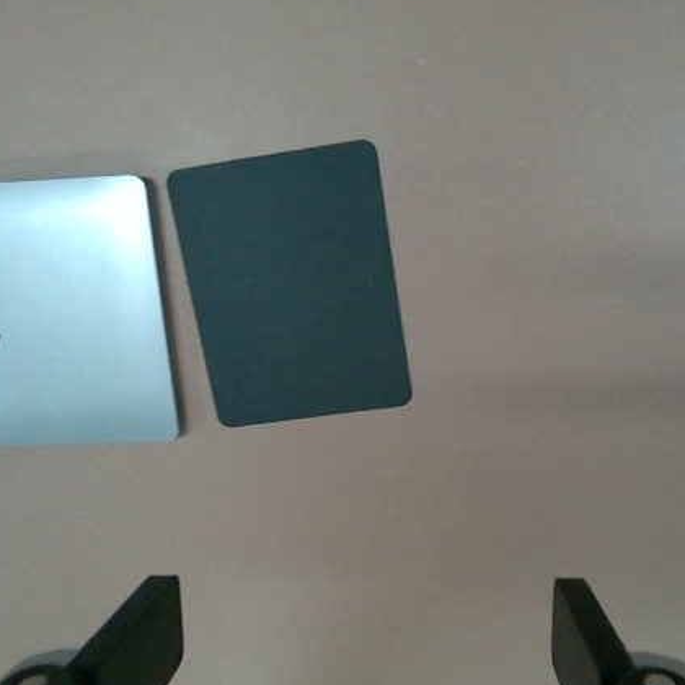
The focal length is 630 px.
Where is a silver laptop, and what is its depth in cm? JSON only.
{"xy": [22, 299], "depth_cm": 49.6}
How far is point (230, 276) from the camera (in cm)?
49.5
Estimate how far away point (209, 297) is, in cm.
49.9
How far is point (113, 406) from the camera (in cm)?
51.7
